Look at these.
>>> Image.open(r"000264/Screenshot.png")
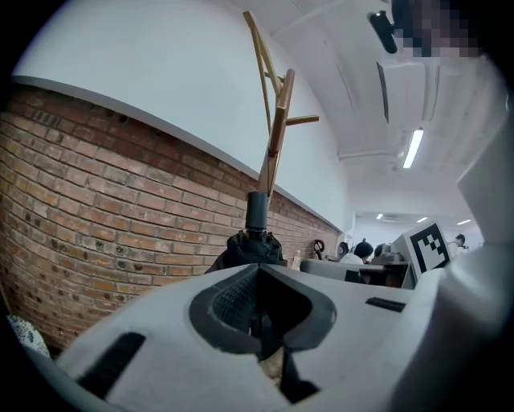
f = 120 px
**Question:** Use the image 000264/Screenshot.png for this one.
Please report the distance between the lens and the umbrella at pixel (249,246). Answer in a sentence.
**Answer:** It's 0.161m away.

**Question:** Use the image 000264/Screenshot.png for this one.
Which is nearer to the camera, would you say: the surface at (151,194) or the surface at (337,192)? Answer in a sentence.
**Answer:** That's the surface at (151,194).

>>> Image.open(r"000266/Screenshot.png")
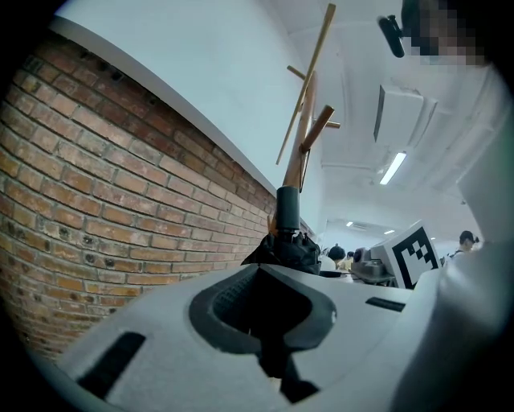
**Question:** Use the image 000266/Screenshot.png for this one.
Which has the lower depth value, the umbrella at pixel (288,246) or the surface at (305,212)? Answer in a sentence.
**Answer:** That's the umbrella at pixel (288,246).

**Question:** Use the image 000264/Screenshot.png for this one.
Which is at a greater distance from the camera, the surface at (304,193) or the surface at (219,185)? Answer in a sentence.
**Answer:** The surface at (304,193) is deeper.

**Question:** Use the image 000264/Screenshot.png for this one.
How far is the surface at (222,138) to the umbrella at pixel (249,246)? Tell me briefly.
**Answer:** Around 0.487m.

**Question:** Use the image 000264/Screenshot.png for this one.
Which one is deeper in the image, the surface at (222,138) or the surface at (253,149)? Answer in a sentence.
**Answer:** It's the surface at (253,149).

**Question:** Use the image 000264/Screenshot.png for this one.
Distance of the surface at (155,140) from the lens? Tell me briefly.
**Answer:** Close to 0.389m.

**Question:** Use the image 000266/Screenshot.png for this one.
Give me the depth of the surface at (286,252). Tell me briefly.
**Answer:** 0.133m.

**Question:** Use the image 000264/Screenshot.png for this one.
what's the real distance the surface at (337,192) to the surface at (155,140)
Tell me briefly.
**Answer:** Roughly 2.604m in a straight line.

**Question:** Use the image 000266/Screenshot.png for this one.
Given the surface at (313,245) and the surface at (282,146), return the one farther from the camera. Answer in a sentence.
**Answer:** The farther one is the surface at (282,146).

